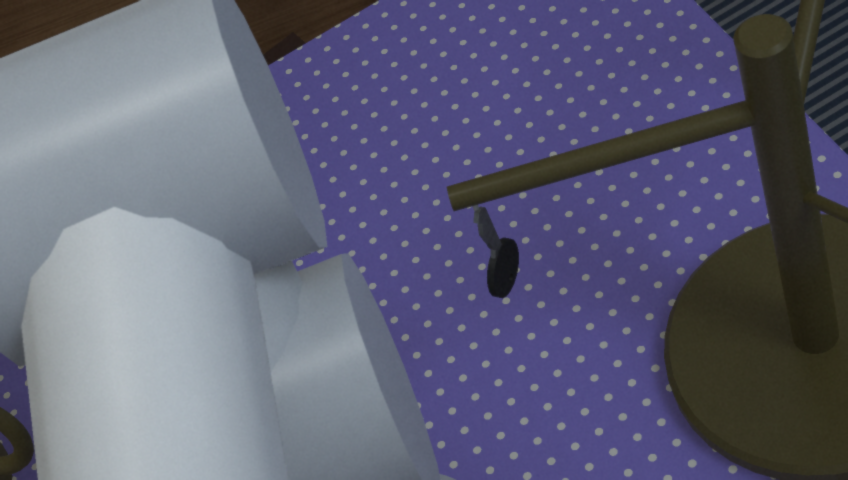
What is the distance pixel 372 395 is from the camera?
0.551 m

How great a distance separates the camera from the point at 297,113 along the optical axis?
96.2cm

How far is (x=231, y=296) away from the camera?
1.676ft

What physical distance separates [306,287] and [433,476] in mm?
88

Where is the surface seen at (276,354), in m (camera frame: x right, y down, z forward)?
(-0.050, 0.039, 0.557)

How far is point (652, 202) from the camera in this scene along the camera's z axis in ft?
2.796

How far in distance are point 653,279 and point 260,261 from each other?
1.105ft

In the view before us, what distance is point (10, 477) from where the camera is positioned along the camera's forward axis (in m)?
0.864

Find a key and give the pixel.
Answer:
(500, 256)

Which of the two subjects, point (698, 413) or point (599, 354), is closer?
point (698, 413)

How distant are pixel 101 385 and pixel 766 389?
37.1 centimetres

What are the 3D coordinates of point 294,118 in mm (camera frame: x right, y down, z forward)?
(-76, -71, 961)

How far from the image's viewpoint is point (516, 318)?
2.737 ft

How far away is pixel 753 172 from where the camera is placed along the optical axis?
0.845 metres

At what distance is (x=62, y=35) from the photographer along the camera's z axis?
540 mm

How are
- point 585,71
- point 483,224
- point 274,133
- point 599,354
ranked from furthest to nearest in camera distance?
1. point 585,71
2. point 599,354
3. point 483,224
4. point 274,133

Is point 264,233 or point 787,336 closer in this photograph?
point 264,233

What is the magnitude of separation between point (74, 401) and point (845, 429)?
1.257 feet
